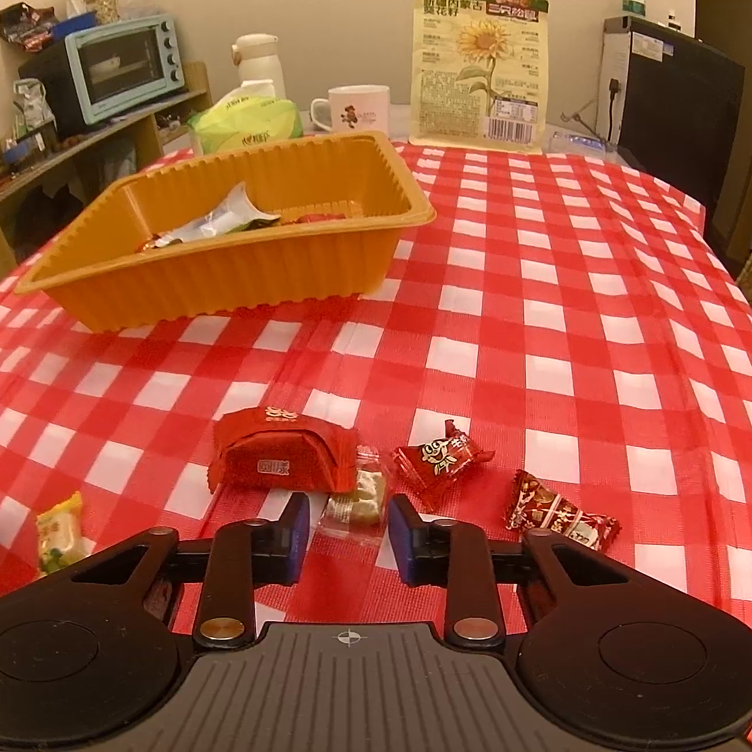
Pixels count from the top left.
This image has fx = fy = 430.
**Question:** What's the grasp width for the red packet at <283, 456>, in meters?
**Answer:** 0.03 meters

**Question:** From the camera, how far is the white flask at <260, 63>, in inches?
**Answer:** 19 inches

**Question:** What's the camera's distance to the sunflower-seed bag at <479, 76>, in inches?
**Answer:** 18 inches

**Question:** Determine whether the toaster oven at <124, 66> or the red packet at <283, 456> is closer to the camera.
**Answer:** the red packet

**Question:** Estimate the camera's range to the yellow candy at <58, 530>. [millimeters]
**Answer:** 165 millimeters

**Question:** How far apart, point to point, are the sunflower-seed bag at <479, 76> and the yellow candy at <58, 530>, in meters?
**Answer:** 0.66 meters

